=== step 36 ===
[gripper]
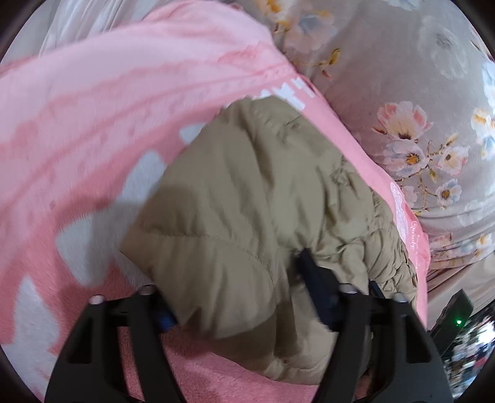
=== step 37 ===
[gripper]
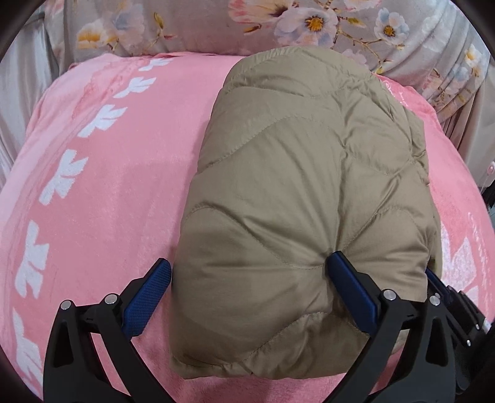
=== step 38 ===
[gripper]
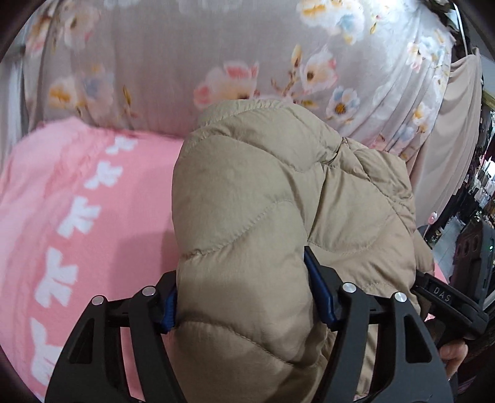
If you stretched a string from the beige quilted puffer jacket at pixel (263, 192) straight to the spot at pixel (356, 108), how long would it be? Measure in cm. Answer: 79 cm
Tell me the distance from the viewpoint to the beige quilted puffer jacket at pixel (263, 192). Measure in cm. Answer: 11 cm
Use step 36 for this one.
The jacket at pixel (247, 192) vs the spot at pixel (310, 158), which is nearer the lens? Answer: The jacket at pixel (247, 192)
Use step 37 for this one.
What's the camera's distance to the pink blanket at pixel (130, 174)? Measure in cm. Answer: 20 cm
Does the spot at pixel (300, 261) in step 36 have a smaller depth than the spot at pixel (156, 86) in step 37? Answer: Yep
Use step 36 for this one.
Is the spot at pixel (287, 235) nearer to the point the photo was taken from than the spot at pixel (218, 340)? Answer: Nope
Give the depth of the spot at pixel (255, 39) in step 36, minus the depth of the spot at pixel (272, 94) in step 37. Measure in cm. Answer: 22 cm
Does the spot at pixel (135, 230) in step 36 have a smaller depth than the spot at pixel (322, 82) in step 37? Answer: Yep
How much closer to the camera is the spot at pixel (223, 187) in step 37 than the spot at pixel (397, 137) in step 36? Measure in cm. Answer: 38 cm
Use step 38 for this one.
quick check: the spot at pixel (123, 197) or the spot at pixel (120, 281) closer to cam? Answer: The spot at pixel (120, 281)
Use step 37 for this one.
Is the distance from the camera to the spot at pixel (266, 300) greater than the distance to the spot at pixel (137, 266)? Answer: Nope
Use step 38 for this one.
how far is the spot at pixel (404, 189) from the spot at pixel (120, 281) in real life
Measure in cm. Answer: 41 cm
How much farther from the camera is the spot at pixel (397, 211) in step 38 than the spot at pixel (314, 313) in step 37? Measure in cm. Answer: 6 cm
